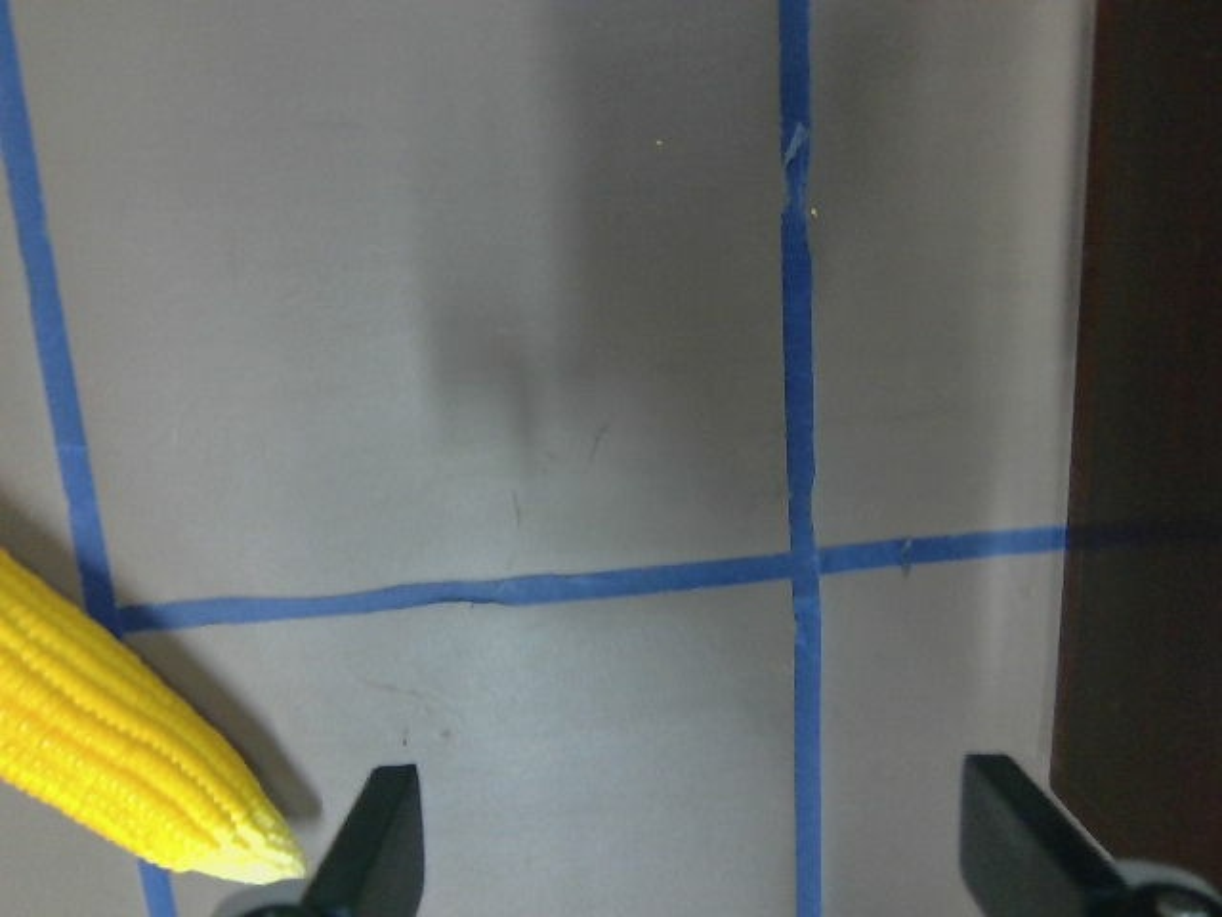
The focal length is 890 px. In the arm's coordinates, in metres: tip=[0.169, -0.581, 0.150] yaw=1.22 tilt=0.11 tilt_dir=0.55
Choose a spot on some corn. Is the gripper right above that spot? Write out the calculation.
Corn: pixel (100, 740)
Where the gripper would land: (616, 547)
Error right in the image ≈ -0.161 m
Error up in the image ≈ -0.042 m
Image right, in the arm's axes = (cos(yaw), sin(yaw)) = (cos(1.22), sin(1.22)) = (0.344, 0.939)
Image up, in the arm's axes = (-sin(yaw), cos(yaw)) = (-0.939, 0.344)
Move = error right × image right + error up × image up = -0.161 × (0.344, 0.939) + (-0.042) × (-0.939, 0.344) = (-0.016, -0.166) m
Target = tip + move = (0.169, -0.581) + (-0.016, -0.166) = (0.153, -0.747) m
Distance to move = √((-0.016)² + (-0.166)²) = 0.167 m
Lined up (within 0.02 m)? 0.167 ≥ 0.02, so no
